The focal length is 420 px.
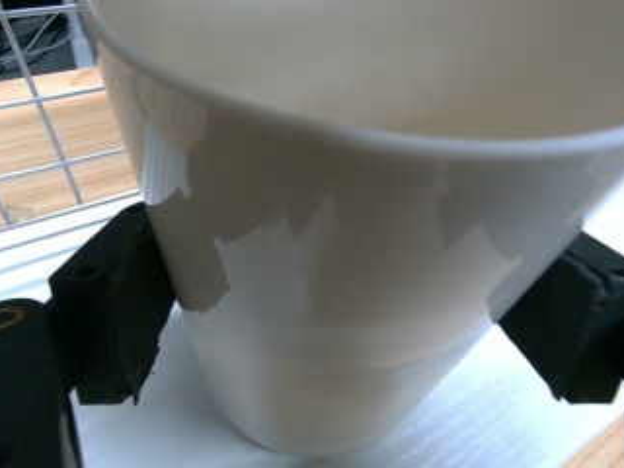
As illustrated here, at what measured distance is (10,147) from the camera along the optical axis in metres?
0.20

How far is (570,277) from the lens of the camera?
0.08m

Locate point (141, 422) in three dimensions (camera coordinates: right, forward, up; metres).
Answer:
(-0.047, 0.114, -0.052)

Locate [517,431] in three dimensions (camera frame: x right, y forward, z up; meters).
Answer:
(0.059, 0.122, -0.057)

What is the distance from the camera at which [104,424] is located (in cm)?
11.3

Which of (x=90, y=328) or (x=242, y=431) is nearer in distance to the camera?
(x=90, y=328)

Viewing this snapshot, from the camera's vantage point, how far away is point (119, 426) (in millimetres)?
113

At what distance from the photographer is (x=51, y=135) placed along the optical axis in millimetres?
148

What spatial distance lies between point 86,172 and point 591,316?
200 millimetres

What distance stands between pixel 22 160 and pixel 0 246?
0.07m

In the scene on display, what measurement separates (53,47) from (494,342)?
1.74 metres

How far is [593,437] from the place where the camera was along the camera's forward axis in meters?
0.13

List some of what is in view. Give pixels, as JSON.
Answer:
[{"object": "white paper cup", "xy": [355, 242]}]

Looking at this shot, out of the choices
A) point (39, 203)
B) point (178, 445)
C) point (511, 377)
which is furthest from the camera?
point (39, 203)

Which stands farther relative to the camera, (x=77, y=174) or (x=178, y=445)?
(x=77, y=174)

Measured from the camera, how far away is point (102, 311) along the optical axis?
0.07 m

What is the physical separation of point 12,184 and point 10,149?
28 millimetres

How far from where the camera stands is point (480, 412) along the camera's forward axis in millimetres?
125
